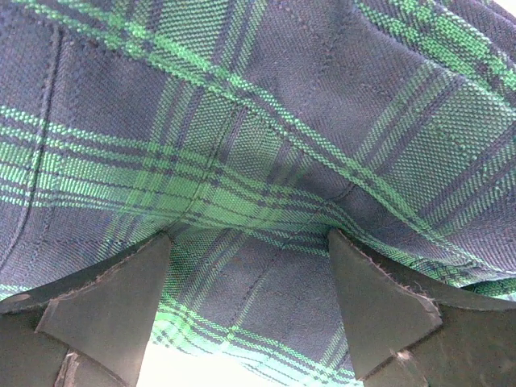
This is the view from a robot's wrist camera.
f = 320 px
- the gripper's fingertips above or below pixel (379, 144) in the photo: below
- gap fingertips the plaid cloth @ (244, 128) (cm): 5.8
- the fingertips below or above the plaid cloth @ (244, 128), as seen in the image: below
